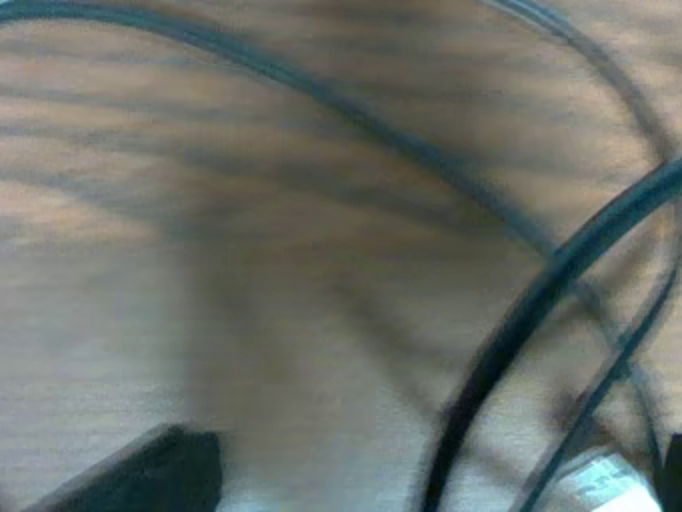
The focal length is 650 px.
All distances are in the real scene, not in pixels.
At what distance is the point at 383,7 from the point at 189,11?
0.05 meters

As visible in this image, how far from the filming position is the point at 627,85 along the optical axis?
0.17m

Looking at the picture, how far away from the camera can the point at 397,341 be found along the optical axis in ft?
0.55

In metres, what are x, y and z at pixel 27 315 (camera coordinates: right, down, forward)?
(-0.075, 0.014, 0.171)

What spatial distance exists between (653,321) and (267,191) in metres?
0.11

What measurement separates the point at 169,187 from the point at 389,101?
2.42 inches

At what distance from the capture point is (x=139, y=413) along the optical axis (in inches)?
6.62

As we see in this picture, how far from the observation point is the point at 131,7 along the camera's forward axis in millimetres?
180

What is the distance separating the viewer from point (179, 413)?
0.17m

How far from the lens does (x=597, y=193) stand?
0.17 m

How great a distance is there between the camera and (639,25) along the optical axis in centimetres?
17.7

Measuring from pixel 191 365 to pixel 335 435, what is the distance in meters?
0.04

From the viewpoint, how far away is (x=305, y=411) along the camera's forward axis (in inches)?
6.60

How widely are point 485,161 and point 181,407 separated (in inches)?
3.94

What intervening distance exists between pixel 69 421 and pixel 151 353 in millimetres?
24

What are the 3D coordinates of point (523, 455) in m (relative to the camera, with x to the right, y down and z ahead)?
(0.047, 0.052, 0.165)

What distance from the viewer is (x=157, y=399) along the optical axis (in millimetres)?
169

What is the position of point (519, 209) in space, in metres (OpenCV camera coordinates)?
(0.049, -0.013, 0.172)
